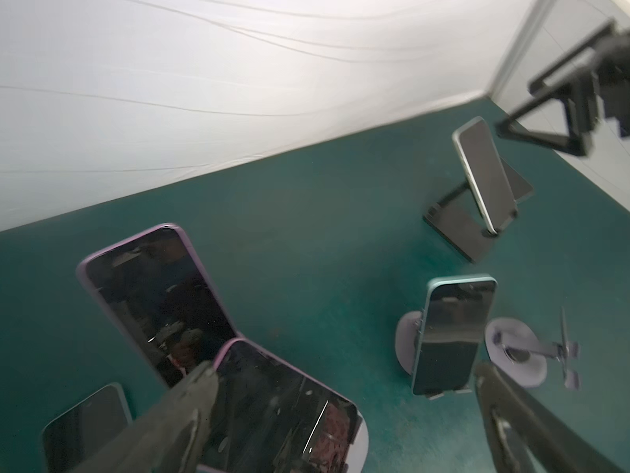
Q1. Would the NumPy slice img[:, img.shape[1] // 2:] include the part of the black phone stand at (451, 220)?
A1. yes

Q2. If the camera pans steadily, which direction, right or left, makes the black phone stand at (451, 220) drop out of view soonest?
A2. left

